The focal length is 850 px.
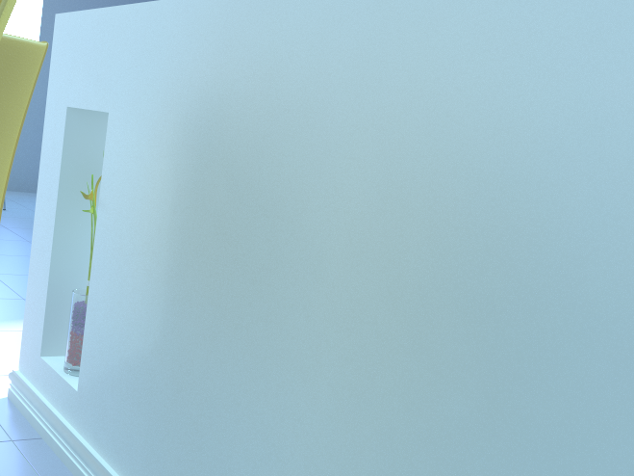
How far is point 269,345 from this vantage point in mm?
1001

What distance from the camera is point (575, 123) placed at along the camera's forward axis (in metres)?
0.66

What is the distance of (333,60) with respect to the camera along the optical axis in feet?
3.04

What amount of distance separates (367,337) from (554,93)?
0.31 metres

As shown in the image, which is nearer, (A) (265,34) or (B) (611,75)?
(B) (611,75)

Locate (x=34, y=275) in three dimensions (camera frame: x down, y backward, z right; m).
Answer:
(0.08, -1.73, -0.58)

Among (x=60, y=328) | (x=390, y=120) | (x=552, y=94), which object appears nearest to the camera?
(x=552, y=94)

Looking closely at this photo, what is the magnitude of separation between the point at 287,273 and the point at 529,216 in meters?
0.36

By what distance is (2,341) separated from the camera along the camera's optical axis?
220 centimetres

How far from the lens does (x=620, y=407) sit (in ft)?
2.03

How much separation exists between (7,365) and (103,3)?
4519 millimetres

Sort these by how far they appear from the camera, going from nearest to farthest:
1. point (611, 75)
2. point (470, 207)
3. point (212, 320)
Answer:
1. point (611, 75)
2. point (470, 207)
3. point (212, 320)

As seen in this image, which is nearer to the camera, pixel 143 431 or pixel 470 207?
pixel 470 207

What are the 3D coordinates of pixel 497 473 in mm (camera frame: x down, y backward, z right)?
(195, -707, 150)

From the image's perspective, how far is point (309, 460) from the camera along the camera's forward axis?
0.92 m

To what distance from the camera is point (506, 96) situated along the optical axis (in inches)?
28.5

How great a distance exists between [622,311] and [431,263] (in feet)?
0.67

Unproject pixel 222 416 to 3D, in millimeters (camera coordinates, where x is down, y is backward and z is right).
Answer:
(227, -1080, -120)

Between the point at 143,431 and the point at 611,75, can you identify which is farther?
the point at 143,431

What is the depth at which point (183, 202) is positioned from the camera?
47.3 inches

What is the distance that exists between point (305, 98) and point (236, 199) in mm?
182

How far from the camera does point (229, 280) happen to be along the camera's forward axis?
42.7 inches

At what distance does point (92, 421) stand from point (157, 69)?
23.5 inches
